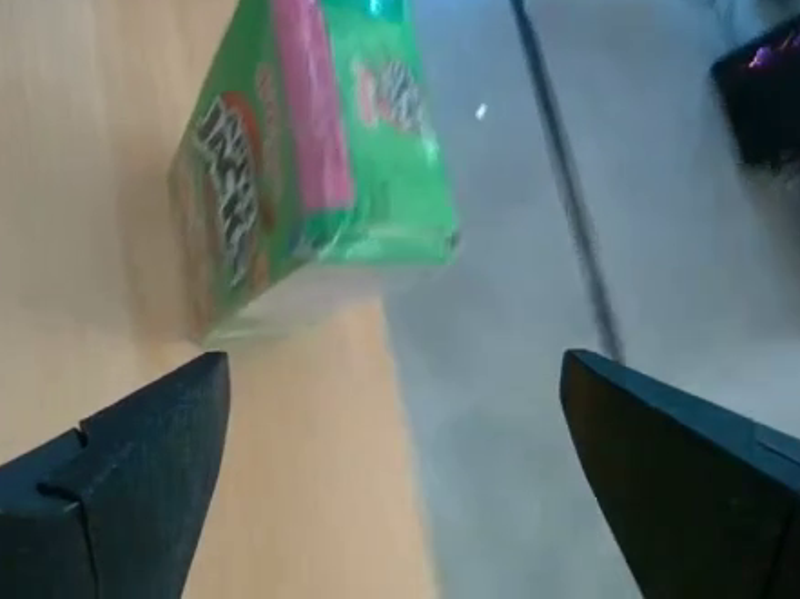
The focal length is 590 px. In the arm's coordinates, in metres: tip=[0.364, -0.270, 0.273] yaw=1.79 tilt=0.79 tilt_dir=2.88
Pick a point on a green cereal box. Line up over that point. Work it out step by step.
Green cereal box: at (318, 215)
Going straight down, the gripper lands at: (226, 421)
Error right in the image ≈ -0.012 m (measured in the arm's xy plane; from this camera angle, the point appears right of the landing spot)
Error up in the image ≈ 0.035 m
Image right, in the arm's axes = (cos(yaw), sin(yaw)) = (cos(1.79), sin(1.79)) = (-0.217, 0.976)
Image up, in the arm's axes = (-sin(yaw), cos(yaw)) = (-0.976, -0.217)
Move = error right * image right + error up * image up = -0.012 * (-0.217, 0.976) + 0.035 * (-0.976, -0.217) = (-0.032, -0.019) m
Target = tip + move = (0.364, -0.270) + (-0.032, -0.019) = (0.332, -0.289) m
Distance to move = sqrt((-0.032)^2 + (-0.019)^2) = 0.037 m
Already lined up (within 0.02 m)? 0.037 >= 0.02, so no
